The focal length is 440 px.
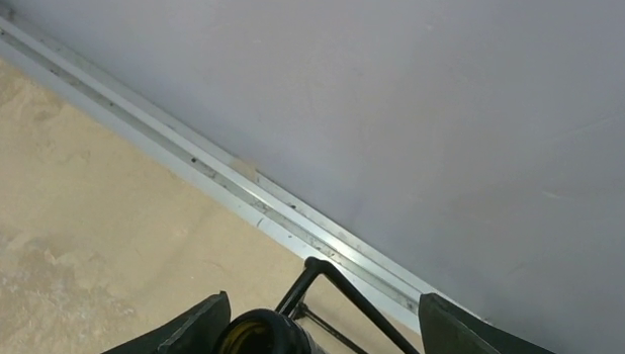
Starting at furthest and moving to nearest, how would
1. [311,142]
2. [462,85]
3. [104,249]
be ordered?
[104,249], [311,142], [462,85]

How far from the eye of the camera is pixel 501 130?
7.89 inches

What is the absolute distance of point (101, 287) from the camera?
1.131 feet

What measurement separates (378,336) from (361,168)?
146mm

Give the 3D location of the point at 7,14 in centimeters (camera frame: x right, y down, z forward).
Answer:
(-30.8, -16.4, 46.0)

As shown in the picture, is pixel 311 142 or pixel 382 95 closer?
pixel 382 95

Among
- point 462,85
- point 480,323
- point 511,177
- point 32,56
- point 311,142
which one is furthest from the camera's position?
point 32,56

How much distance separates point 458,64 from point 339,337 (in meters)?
0.239

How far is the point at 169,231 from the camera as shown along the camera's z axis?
0.366 metres

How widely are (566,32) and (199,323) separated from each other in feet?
0.484

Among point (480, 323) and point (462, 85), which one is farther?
point (462, 85)

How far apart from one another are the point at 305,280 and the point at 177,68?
0.850ft

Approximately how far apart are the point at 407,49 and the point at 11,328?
342mm

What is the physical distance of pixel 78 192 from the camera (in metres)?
0.373

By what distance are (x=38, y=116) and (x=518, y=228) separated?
0.399m

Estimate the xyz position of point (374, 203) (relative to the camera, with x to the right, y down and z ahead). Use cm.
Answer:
(4.9, 2.1, 34.0)

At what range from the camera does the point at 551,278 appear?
10.80 inches

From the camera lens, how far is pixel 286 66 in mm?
266

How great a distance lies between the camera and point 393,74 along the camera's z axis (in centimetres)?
21.5

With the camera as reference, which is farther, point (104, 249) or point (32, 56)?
point (32, 56)

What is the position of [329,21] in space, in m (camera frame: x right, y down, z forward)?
(0.008, -0.074, 0.213)

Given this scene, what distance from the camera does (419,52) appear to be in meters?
0.194

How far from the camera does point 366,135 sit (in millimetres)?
271
